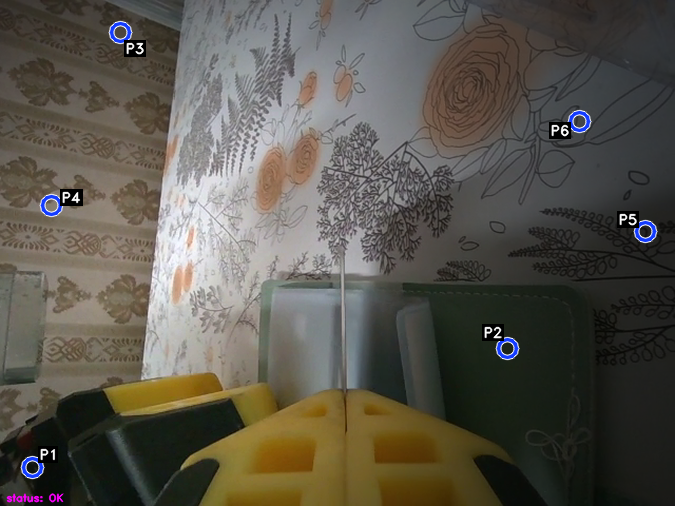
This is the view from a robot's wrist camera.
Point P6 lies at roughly 9.7 cm from the camera.
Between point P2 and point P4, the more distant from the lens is point P4.
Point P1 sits 13.7 cm from the camera.
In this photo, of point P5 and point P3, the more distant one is point P3.
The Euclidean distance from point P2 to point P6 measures 5.7 cm.
